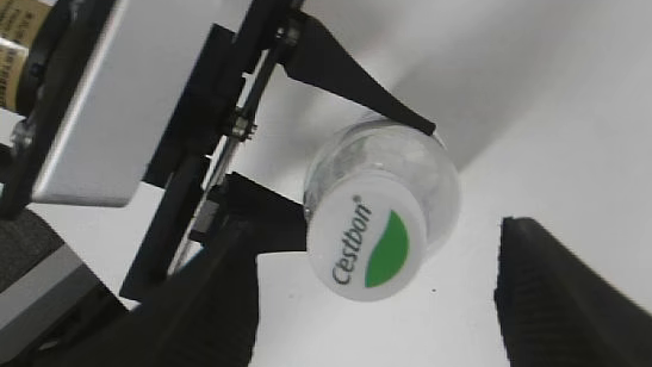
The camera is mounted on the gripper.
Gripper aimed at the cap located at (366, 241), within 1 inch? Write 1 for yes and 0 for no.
1

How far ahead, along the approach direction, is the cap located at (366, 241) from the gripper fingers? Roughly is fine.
3 centimetres

